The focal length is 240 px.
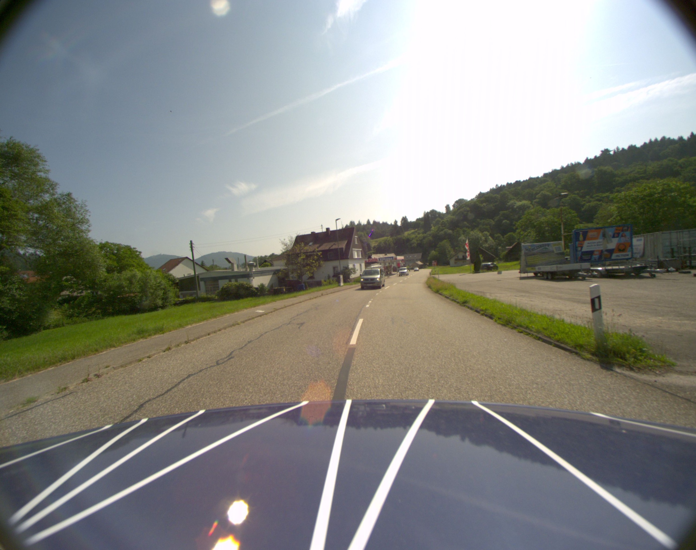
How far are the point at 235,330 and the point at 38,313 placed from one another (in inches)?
1078

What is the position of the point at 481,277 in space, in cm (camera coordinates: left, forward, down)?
(-1498, 2774, -9)

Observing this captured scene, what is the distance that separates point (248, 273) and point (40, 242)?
76.1 feet

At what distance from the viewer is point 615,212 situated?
45.0 meters

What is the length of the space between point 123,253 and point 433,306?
191 ft

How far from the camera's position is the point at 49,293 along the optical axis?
23.4 meters

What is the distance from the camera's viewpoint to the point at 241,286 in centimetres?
3725

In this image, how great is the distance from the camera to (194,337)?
703 cm

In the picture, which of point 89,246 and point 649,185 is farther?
point 649,185

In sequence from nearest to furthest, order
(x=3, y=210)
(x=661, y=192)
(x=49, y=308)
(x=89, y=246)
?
(x=3, y=210) < (x=49, y=308) < (x=89, y=246) < (x=661, y=192)

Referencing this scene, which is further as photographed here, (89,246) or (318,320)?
(89,246)

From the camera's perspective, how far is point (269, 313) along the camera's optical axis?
429 inches

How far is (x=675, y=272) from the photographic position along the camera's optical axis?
1575 centimetres

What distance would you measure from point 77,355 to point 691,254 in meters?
36.4

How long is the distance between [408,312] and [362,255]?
40.5 m

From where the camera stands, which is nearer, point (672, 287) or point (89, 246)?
point (672, 287)

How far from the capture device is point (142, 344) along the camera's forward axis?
6475 millimetres

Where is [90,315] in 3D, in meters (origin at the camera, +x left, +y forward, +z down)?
(31.44, 29.68, 4.59)

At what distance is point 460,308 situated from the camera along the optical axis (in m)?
10.2

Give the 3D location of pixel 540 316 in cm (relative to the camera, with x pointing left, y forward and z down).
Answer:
(-626, 800, 126)

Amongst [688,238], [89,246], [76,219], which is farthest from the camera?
[76,219]

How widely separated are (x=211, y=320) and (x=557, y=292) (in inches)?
646

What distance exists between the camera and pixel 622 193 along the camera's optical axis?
145 ft
